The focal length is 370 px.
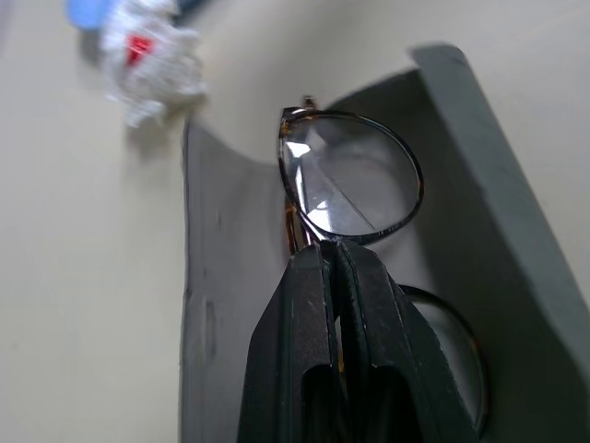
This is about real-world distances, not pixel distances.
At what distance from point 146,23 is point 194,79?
4.4 cm

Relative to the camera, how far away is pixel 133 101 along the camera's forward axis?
203 mm

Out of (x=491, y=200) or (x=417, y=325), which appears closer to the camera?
(x=417, y=325)

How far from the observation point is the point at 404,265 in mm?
129

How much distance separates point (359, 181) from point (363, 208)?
0.035 ft

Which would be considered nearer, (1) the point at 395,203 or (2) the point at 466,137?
(2) the point at 466,137

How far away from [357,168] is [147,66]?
0.14 metres

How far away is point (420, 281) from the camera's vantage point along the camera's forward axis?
124 millimetres

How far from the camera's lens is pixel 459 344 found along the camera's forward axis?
0.362 ft

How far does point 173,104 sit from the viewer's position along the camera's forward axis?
0.21 metres

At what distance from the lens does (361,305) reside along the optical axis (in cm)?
6.8

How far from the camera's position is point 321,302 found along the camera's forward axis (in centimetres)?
6.8

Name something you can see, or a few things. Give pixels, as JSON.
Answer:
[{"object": "thin wire-frame glasses", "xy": [351, 175]}]

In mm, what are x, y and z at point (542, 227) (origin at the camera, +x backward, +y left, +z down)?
(-82, -56, 1)

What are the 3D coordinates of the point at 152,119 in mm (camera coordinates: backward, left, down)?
(-228, 90, -66)

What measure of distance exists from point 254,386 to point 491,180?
0.241 feet

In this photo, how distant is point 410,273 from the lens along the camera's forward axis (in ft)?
0.42

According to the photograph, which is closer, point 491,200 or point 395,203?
point 491,200
